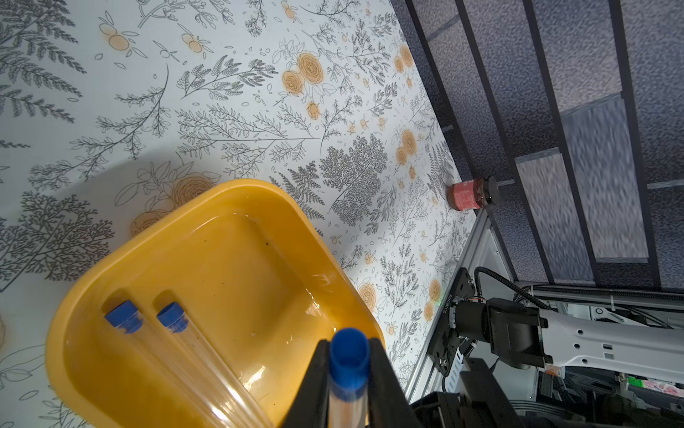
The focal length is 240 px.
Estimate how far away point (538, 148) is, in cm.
50.8
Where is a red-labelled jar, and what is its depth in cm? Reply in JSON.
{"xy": [473, 193], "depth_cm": 47.1}
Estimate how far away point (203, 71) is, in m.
0.235
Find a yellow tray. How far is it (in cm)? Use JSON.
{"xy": [236, 256], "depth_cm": 23.3}
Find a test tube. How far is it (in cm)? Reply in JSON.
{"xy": [238, 404], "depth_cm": 21.8}
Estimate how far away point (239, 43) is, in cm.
26.1
